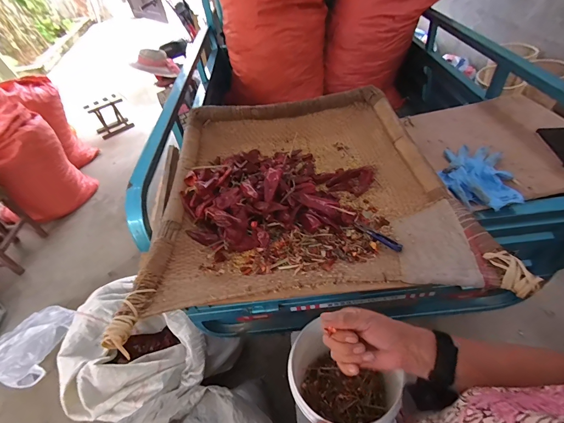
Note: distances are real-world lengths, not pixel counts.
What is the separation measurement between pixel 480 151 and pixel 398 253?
19.60 inches

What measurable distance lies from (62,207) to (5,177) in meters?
0.359

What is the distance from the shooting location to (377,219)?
68.6cm

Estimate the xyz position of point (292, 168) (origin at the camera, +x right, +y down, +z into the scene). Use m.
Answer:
(0.027, -0.110, 0.783)

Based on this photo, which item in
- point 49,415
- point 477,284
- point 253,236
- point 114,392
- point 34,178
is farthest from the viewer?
point 34,178

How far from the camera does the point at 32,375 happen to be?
140.8 centimetres

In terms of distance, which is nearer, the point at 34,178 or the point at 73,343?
the point at 73,343

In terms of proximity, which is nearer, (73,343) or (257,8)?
(73,343)

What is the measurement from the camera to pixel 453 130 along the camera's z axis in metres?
0.951

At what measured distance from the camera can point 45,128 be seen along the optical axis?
1924 millimetres

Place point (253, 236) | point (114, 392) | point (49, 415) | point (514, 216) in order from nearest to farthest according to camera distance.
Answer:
1. point (253, 236)
2. point (514, 216)
3. point (114, 392)
4. point (49, 415)

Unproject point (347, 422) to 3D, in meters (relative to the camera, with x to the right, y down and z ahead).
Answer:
(0.153, 0.493, 0.716)

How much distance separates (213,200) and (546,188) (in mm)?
797

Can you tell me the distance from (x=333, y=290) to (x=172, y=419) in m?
0.477

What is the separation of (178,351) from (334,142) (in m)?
0.990

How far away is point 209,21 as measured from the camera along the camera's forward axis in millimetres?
1696

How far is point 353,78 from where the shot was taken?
1.649m

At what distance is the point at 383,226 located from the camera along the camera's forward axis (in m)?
0.674

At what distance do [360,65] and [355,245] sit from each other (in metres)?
1.305

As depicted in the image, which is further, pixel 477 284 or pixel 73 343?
pixel 73 343

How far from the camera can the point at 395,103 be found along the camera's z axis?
183.6 cm

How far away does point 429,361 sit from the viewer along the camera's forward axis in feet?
1.266

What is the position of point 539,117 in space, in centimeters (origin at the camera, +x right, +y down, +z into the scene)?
(80.1, -29.3, 95.2)
